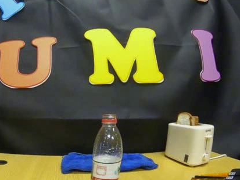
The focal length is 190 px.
- what is distance of the spot at (77, 45) to the camera
A. 251 centimeters
B. 44 centimeters
C. 79 centimeters
D. 141 centimeters
- C
- how far apart the spot at (11, 95) and the spot at (77, 45)
A. 38 centimeters
B. 82 centimeters
C. 177 centimeters
D. 380 centimeters
- A
- Kindly provide the distance between the spot at (50, 149) and the spot at (128, 166).
A. 17 centimeters
B. 35 centimeters
- B
